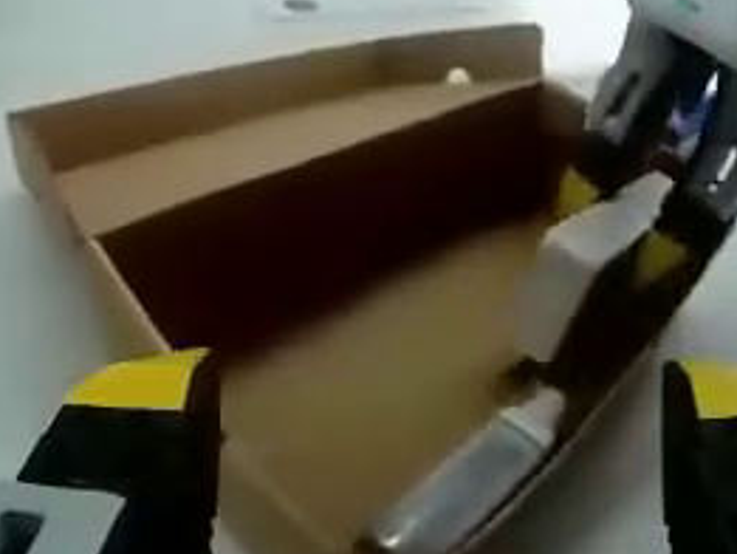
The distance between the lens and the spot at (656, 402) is 12 in.
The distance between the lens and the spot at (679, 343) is 13 in.
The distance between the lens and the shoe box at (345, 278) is 13 in.
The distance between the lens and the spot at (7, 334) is 10 in.
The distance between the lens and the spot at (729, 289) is 14 in.
